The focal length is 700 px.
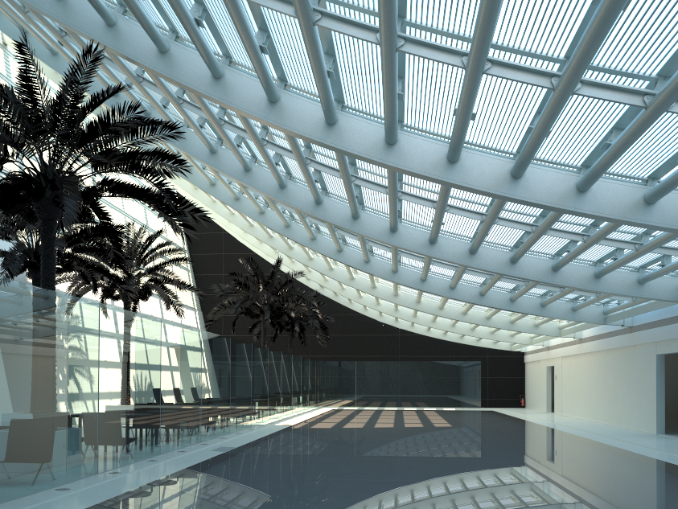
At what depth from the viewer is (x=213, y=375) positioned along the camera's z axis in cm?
1726

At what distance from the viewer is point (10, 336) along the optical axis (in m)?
8.27

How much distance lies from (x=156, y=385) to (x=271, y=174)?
20.8 ft

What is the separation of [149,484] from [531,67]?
7241 millimetres

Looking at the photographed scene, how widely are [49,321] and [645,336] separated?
56.5 feet

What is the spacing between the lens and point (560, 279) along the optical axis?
641 inches

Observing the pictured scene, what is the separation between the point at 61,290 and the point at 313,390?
16706 mm

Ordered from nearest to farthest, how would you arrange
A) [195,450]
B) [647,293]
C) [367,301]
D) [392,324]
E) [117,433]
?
1. [117,433]
2. [195,450]
3. [647,293]
4. [367,301]
5. [392,324]

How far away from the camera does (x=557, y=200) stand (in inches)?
413

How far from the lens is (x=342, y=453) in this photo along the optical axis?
14004 mm

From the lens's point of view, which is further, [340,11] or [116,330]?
[116,330]

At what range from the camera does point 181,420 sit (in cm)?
1454

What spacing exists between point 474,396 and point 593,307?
58.5 ft

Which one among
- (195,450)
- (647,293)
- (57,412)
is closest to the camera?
(57,412)

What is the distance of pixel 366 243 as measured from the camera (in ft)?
65.7

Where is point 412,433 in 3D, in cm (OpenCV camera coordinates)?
(214, 513, 1971)

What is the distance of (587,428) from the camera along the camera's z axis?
21946mm

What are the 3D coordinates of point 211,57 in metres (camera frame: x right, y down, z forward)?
(-1.83, -2.79, 10.67)

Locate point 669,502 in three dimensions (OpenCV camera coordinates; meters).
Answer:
(4.10, 3.05, 8.37)

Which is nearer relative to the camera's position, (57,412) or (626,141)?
(626,141)

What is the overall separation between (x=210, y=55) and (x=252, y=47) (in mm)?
1392

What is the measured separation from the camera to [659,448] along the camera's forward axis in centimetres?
1518

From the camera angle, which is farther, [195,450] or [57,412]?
[195,450]
